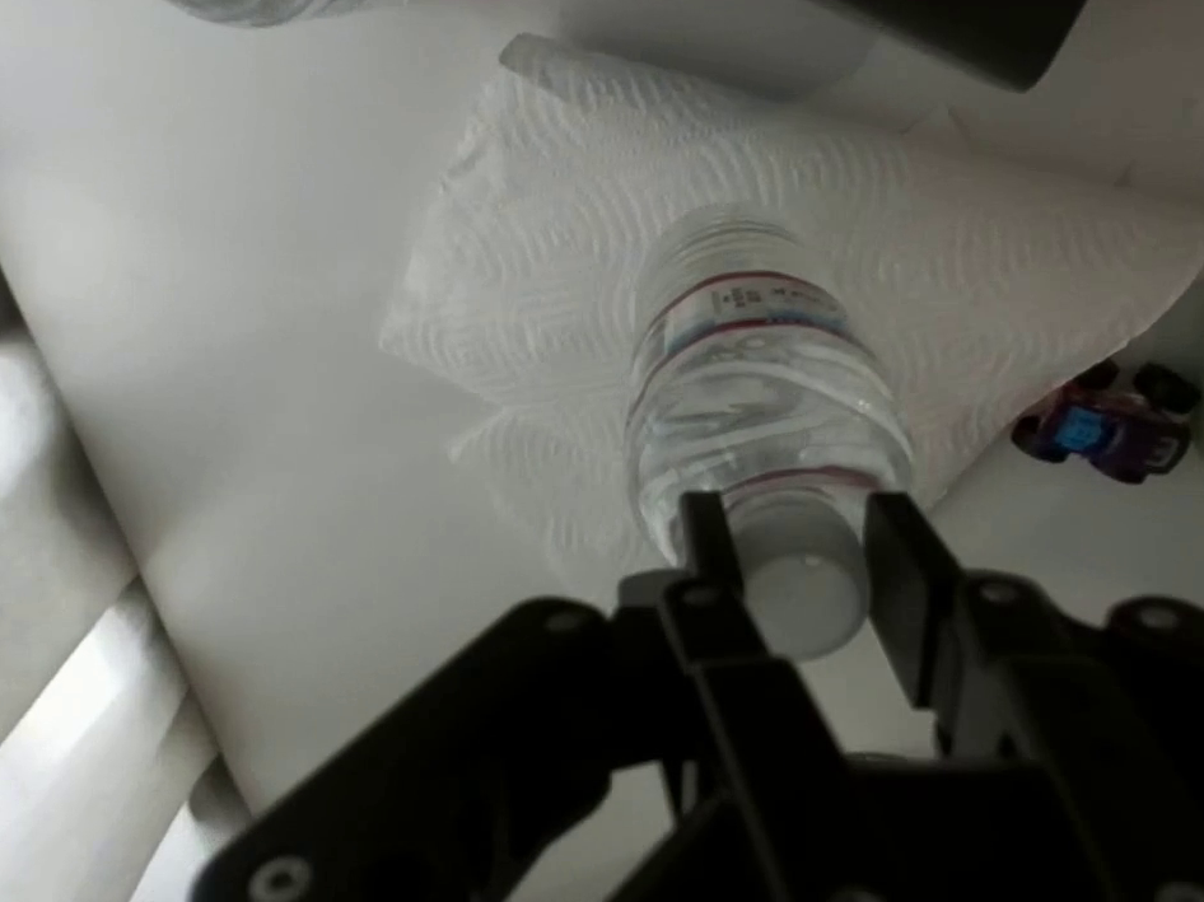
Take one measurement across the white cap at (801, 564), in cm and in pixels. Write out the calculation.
Physical size ≈ 2.9 cm
Edge pixels: (788, 493), (818, 657)
Size in pixels = √((818 − 788)² + (657 − 493)²) = 167 px
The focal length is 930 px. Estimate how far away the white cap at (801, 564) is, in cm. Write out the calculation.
Depth = focal length × physical size ÷ size in pixels = 930 × 2.9 ÷ 167 = 16.1 cm
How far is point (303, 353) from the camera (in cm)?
44.5
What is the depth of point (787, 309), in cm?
20.5
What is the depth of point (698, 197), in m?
0.387
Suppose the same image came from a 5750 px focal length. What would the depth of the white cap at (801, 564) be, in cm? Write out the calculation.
Depth = focal length × physical size ÷ size in pixels = 5750 × 2.9 ÷ 167 = 99.9 cm
